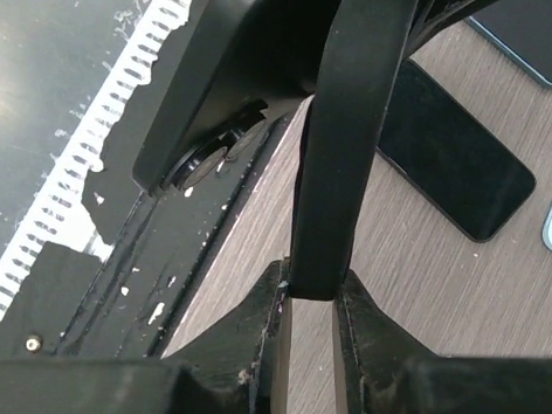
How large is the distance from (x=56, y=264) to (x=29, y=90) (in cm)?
13.3

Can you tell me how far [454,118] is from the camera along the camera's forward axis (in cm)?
37.9

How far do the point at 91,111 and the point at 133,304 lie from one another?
0.148 metres

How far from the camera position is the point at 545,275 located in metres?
0.369

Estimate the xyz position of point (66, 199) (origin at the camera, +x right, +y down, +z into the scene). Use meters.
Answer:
(-0.154, -0.005, 0.389)

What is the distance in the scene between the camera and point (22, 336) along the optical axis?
14.90 inches

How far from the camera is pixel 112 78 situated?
0.399m

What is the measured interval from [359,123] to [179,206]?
11.94 inches

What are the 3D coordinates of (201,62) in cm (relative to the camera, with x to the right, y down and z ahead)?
(-1.4, -2.8, 10.0)

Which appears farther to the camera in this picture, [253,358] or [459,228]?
[459,228]

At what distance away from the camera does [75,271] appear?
0.382m

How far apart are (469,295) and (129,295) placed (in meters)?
0.254

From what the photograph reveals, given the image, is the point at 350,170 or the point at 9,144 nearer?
the point at 350,170

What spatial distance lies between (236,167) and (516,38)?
241 mm

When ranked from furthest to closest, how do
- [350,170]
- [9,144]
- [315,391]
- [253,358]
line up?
[9,144] > [315,391] > [350,170] > [253,358]

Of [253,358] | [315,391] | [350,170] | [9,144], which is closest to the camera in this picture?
[253,358]

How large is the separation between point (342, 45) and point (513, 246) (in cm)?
33.2

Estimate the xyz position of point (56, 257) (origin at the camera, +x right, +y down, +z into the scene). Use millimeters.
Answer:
(-159, 38, 384)

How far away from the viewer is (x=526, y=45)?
0.382 meters

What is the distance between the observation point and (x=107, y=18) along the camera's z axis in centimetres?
40.4

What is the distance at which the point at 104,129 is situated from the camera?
394 mm

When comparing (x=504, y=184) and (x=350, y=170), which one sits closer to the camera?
(x=350, y=170)

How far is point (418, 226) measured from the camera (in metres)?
0.378
